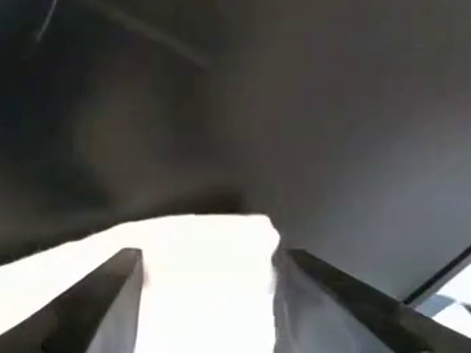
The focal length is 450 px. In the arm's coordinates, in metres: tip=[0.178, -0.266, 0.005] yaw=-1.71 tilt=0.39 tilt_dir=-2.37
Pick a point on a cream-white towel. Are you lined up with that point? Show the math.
Cream-white towel: pixel (200, 315)
Going straight down, the gripper lands at: (216, 271)
Gap right in the picture ≈ -0.006 m
Gap up in the picture ≈ -0.009 m
Picture right, in the arm's axes = (cos(yaw), sin(yaw)) = (cos(-1.71), sin(-1.71)) = (-0.139, -0.990)
Picture up, in the arm's axes = (-sin(yaw), cos(yaw)) = (0.990, -0.139)
Move = gap right · picture right + gap up · picture up = -0.006 · (-0.139, -0.990) + (-0.009) · (0.990, -0.139) = (-0.008, 0.007) m
New position = tip + move = (0.178, -0.266) + (-0.008, 0.007) = (0.170, -0.259) m
Distance to move = √((-0.008)² + 0.007²) = 0.011 m
Lined up (within 0.02 m)? 0.011 < 0.02, so yes
